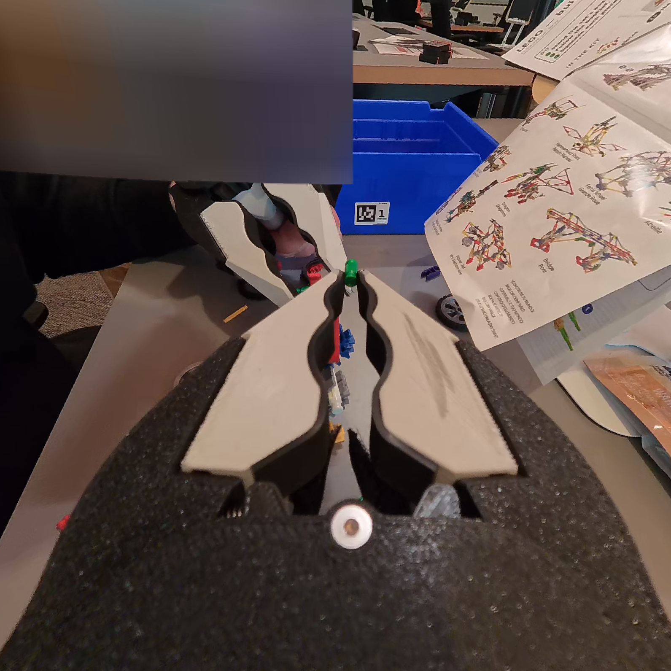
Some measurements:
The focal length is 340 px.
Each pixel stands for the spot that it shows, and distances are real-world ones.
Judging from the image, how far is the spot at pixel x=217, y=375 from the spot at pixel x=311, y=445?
About 31 millimeters.
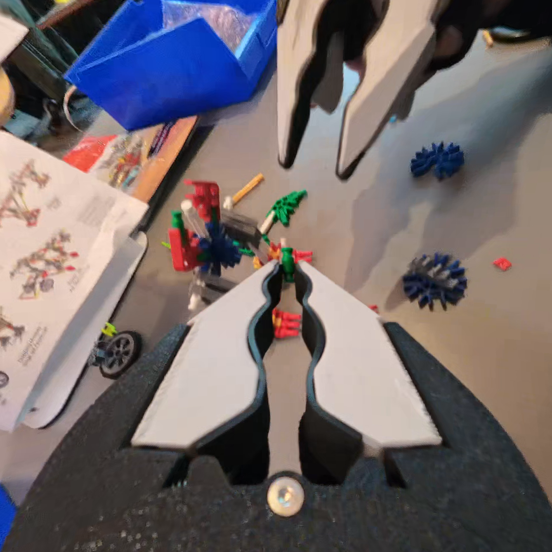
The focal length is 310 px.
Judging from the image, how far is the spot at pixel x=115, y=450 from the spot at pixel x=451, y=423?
About 69 millimeters.
